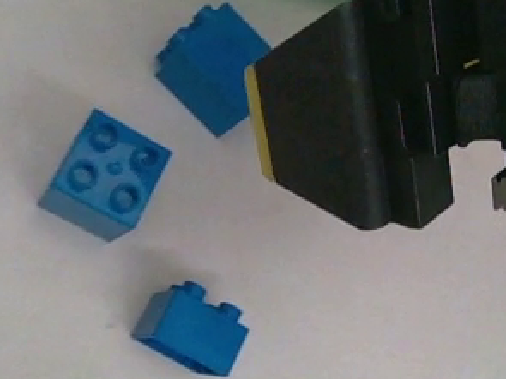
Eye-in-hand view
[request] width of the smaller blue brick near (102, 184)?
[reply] Roughly 0.031 metres.
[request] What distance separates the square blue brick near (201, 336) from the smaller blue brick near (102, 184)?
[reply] Roughly 0.064 metres.
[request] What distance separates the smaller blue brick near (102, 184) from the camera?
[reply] Roughly 0.227 metres.
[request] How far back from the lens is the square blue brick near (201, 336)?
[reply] Roughly 0.238 metres.
